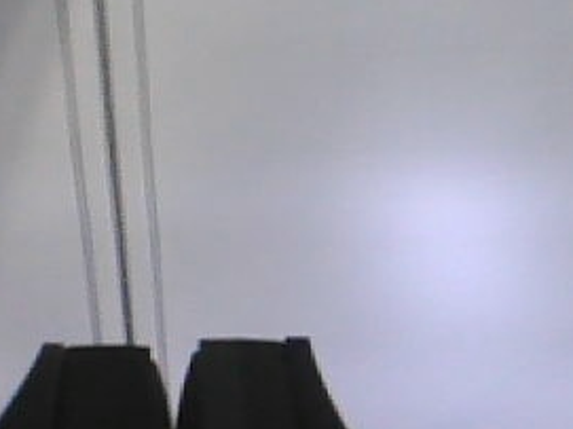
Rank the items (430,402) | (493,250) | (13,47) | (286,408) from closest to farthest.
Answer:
1. (286,408)
2. (13,47)
3. (493,250)
4. (430,402)

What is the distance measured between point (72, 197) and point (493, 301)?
28.4 cm

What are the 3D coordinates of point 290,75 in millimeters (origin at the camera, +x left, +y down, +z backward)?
(-3, -82, -614)

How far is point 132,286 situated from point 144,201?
0.220 feet

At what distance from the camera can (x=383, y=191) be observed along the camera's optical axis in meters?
0.660

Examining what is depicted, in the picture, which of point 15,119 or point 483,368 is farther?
point 483,368

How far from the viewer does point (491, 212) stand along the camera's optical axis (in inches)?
26.49

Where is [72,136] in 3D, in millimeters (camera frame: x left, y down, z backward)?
(131, -48, -629)

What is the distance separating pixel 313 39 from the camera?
60.3 cm

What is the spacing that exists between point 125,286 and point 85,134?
0.382 feet

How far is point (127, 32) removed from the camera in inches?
23.46

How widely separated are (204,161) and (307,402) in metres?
0.546

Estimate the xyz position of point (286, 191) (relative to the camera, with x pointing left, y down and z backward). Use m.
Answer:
(0.000, -0.015, -0.656)

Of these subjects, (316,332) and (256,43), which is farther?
(316,332)

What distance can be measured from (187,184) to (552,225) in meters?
0.231

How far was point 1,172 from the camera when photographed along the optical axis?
64.0cm

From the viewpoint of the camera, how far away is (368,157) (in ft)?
2.119

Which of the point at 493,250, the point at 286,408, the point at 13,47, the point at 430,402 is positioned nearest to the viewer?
the point at 286,408

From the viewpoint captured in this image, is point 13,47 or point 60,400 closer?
point 60,400

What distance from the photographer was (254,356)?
0.348ft

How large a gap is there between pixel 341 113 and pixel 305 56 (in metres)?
0.043

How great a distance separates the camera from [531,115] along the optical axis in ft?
2.085

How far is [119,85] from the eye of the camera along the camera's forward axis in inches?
24.10
